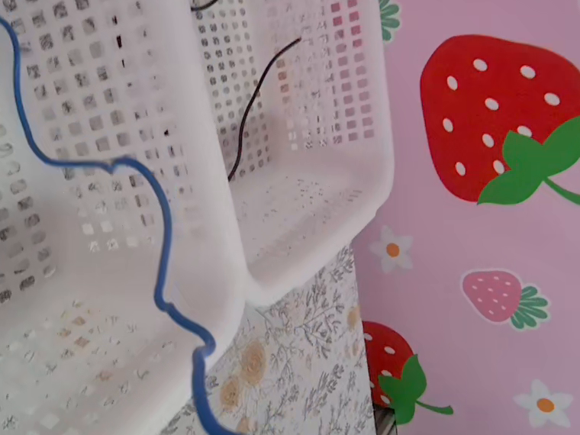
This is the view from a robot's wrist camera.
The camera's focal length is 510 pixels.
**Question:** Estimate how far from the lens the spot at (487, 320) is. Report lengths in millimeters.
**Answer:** 673 mm.

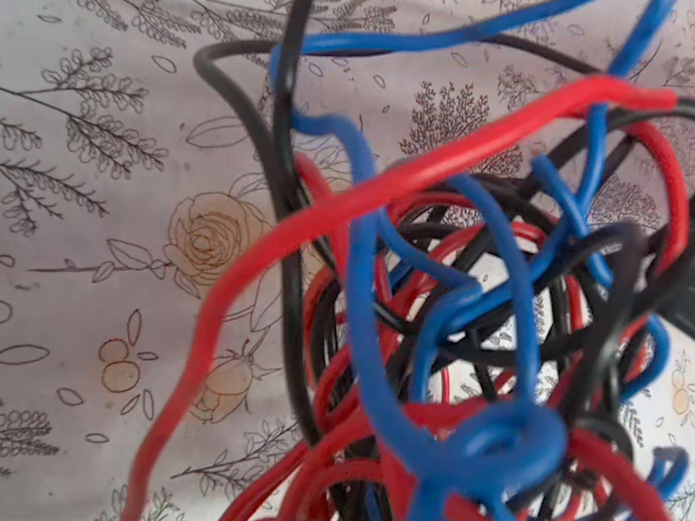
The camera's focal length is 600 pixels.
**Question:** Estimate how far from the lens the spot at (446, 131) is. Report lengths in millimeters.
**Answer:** 224 mm.

